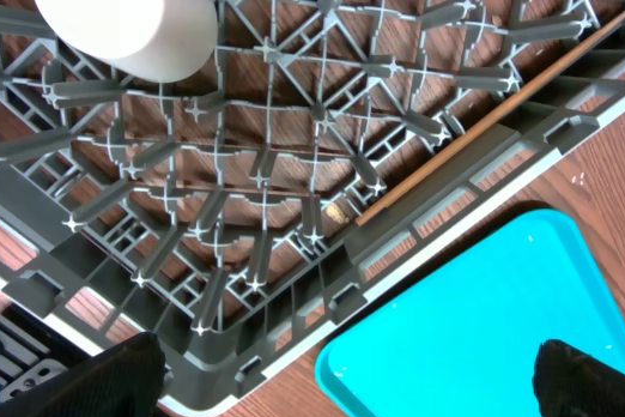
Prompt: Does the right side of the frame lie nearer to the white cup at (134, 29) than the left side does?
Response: No

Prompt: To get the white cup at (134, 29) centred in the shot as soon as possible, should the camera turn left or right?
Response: Left

